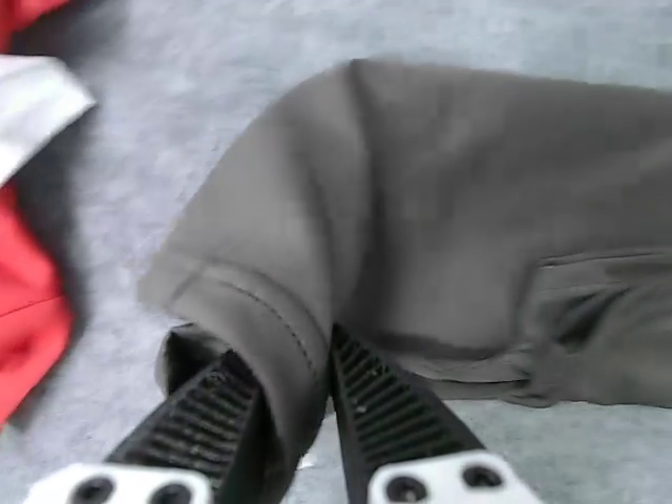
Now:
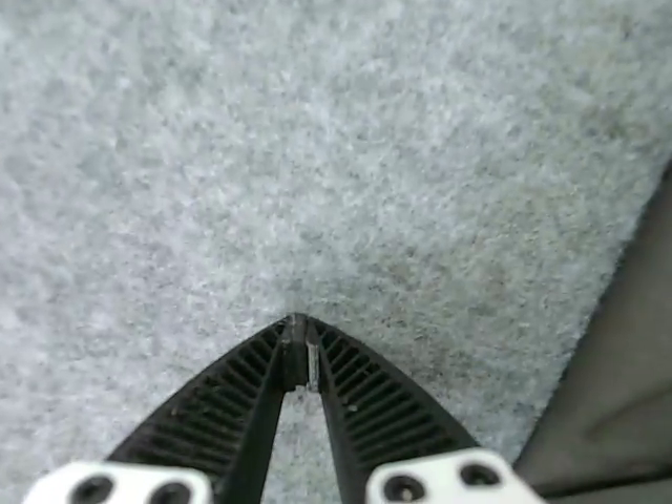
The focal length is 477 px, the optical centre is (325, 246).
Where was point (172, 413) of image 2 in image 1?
on the gripper
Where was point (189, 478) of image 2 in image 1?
on the gripper
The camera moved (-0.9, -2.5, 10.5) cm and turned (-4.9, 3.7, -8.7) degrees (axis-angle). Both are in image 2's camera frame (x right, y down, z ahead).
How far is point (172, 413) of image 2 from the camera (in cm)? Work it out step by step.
In image 1: it moves with the camera, so can't triangulate
Depth ≈ 8.9 cm
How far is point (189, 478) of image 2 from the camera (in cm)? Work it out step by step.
In image 1: it moves with the camera, so can't triangulate
Depth ≈ 7.2 cm
